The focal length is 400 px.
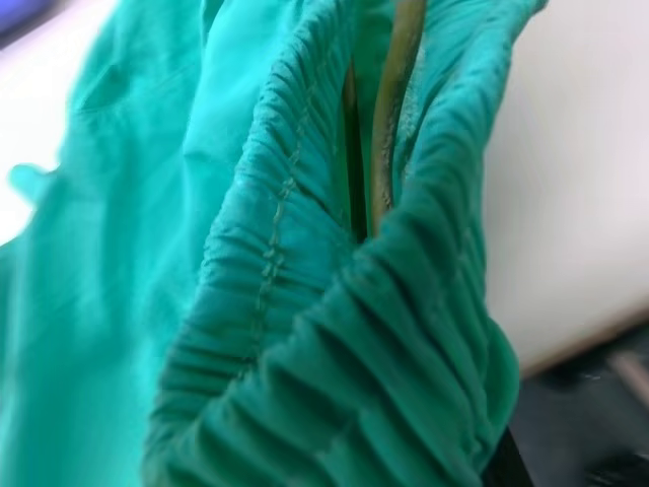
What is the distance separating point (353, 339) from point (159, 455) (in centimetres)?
4.3

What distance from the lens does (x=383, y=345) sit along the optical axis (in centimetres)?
8.0

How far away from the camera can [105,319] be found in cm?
17.6

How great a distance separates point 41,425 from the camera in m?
0.16

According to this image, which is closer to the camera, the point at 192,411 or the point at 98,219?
the point at 192,411

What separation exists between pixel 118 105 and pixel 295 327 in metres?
0.19

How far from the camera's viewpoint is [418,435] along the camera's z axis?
0.263 feet

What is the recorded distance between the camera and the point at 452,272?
8.5cm

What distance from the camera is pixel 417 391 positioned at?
8.2cm

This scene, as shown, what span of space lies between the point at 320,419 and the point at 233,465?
1.8 centimetres

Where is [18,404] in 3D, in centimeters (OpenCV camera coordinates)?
(-12.3, 6.5, 16.2)

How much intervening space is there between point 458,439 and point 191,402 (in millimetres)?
57

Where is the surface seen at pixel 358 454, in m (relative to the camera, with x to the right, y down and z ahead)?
(0.007, 0.040, 0.076)

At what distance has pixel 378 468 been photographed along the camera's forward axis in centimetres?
7.6

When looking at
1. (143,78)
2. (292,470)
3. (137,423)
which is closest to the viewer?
(292,470)

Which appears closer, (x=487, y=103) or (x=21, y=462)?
(x=487, y=103)

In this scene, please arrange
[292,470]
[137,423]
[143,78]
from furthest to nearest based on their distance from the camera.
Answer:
[143,78] > [137,423] > [292,470]

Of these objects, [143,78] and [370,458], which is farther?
[143,78]

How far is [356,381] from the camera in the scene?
79 mm

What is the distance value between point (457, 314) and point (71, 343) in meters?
0.17

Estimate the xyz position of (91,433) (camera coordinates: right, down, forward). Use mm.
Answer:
(-90, 75, 158)

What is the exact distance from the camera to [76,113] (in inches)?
8.61

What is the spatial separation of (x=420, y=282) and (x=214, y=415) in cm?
4.9
